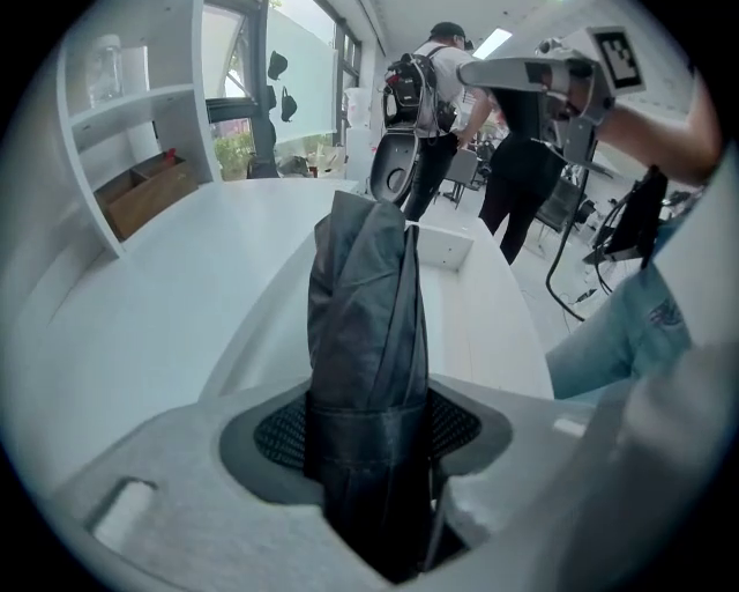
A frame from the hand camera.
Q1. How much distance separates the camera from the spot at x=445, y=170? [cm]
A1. 92.4 centimeters or so.

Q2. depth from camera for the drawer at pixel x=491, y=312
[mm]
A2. Roughly 197 millimeters.

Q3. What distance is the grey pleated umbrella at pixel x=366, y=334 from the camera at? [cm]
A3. I'd say 8.4 centimeters.

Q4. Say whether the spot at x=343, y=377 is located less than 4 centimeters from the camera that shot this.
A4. Nope

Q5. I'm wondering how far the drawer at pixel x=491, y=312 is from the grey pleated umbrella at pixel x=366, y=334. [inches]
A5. Straight line: 7.7 inches.

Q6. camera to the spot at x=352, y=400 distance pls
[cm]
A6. Around 7.7 centimeters.

